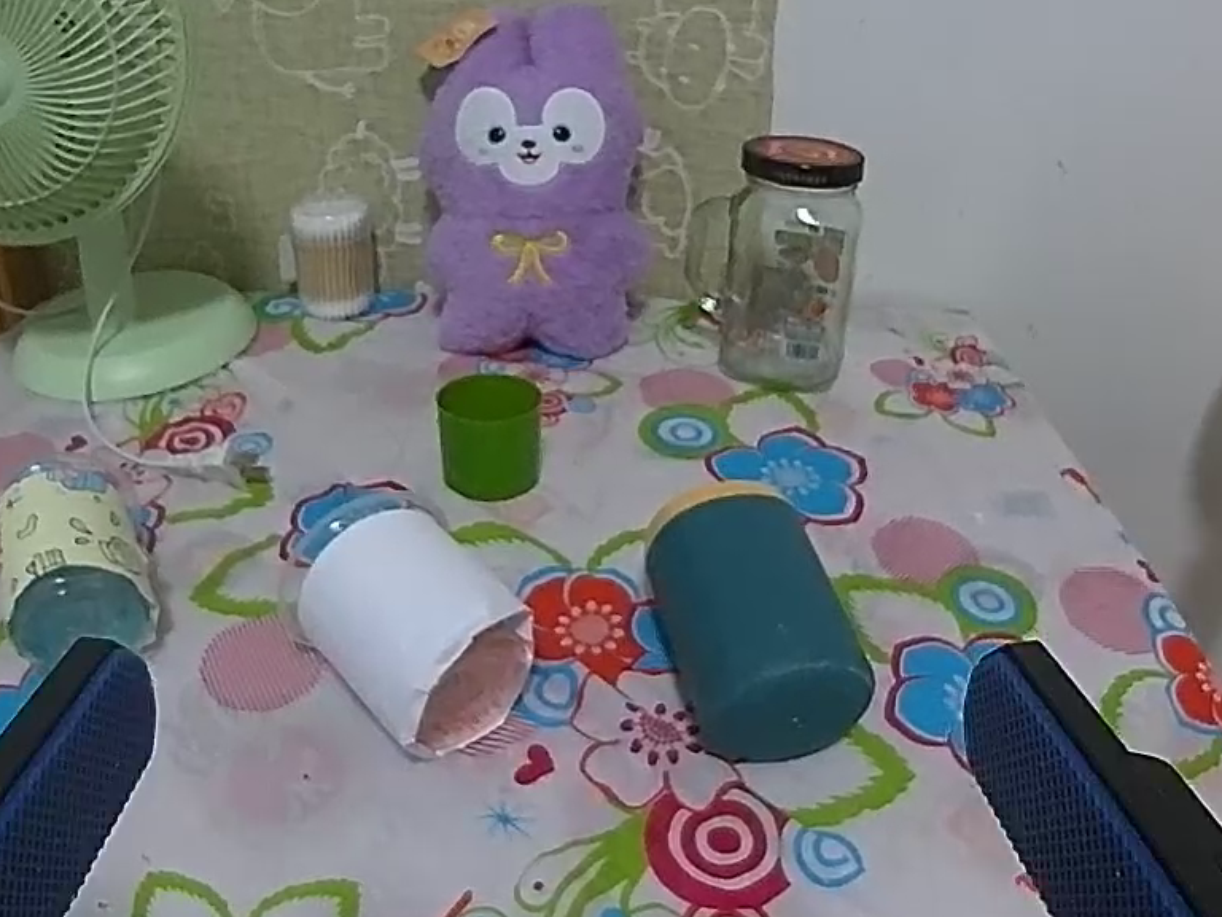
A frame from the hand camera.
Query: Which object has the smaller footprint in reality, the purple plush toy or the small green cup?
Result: the small green cup
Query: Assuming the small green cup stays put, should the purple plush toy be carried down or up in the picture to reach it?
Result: down
